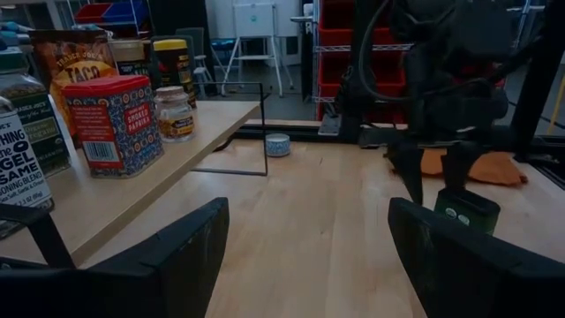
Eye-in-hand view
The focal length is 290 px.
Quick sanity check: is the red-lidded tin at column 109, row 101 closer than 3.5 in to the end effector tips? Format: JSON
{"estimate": false}
